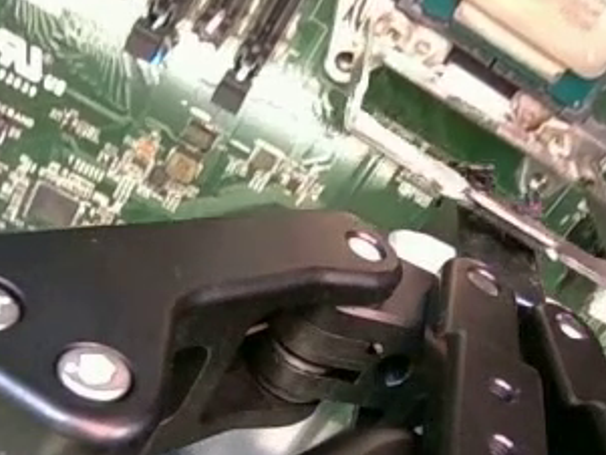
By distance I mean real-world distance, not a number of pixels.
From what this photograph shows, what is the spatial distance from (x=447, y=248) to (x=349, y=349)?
0.138 ft

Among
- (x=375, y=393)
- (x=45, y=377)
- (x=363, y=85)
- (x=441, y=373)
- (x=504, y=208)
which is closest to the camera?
(x=45, y=377)

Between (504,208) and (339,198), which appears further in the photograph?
(339,198)

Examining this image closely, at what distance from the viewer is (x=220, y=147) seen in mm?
204

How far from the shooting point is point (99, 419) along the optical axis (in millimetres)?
68

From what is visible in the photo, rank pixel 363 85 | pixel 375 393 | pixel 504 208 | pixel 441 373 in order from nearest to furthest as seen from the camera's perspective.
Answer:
pixel 441 373
pixel 375 393
pixel 504 208
pixel 363 85

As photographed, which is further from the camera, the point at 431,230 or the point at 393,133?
the point at 393,133

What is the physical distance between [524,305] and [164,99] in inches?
4.27

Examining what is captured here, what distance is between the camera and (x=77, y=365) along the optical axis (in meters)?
0.07

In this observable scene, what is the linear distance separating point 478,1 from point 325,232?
0.08 metres

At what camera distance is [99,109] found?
20.3 cm

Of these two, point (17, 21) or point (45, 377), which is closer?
point (45, 377)

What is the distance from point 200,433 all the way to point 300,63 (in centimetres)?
11.0

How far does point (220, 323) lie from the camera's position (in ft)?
0.31

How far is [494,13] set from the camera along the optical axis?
0.567 feet

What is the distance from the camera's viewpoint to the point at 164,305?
86 mm

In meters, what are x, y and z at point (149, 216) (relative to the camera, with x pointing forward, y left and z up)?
(0.215, 0.039, 0.002)

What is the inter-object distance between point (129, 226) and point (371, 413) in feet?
0.15

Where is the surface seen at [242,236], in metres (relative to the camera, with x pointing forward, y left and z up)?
(0.105, 0.007, -0.001)

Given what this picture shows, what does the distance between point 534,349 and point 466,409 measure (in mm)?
39

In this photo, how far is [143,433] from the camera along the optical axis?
0.07 meters

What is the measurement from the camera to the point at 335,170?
0.20 meters

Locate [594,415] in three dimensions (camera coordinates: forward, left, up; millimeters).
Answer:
(95, -36, -24)
